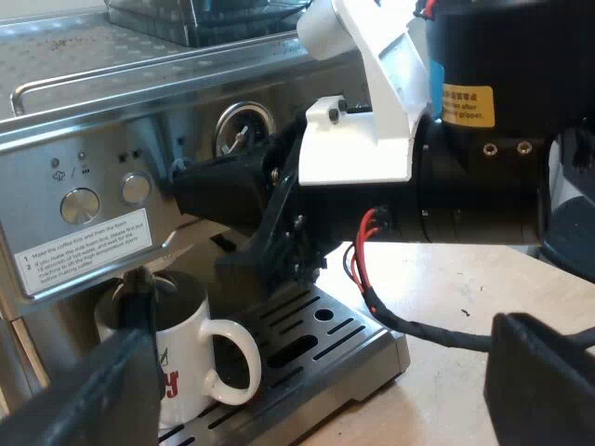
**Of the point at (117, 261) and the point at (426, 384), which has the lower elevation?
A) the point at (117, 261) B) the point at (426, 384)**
B)

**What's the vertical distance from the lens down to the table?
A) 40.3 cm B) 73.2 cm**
A)

